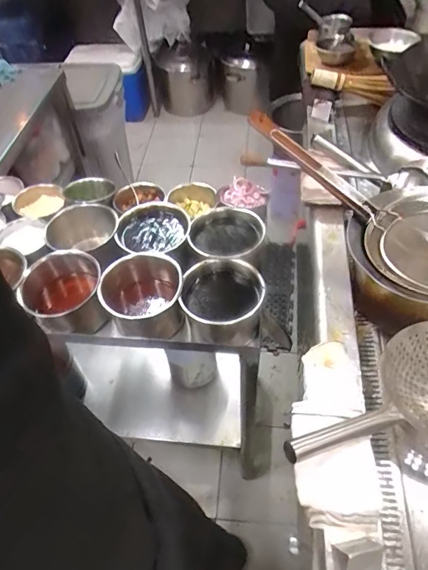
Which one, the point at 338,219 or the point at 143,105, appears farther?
the point at 143,105

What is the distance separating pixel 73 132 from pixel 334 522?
1.548 metres

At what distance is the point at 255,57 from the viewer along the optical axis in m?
2.438

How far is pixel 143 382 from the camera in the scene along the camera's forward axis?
4.624 feet

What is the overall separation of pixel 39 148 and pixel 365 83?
1029 mm

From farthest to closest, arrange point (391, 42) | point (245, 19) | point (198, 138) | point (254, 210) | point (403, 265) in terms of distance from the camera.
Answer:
point (198, 138) → point (245, 19) → point (391, 42) → point (254, 210) → point (403, 265)

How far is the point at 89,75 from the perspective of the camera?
164.4 centimetres

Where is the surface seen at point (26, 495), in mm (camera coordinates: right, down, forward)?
(-107, 120, 252)

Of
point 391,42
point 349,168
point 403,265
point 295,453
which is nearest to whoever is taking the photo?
point 295,453

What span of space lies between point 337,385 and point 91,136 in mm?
1480

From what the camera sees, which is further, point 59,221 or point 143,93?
point 143,93

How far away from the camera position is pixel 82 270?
89.1cm

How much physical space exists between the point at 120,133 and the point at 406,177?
125.0 centimetres

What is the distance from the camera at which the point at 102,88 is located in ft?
5.463

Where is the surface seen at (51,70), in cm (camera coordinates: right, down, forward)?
(-53.0, -70.0, 143.9)

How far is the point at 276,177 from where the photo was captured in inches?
75.45

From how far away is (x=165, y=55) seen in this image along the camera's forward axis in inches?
103.39

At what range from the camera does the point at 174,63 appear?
2619mm

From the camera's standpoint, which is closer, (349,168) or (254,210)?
(254,210)

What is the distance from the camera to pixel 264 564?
4.025 ft

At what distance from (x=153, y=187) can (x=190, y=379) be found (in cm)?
57.9

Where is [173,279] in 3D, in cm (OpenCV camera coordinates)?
(-8.1, -1.0, 87.8)

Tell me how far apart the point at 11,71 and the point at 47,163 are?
296 millimetres
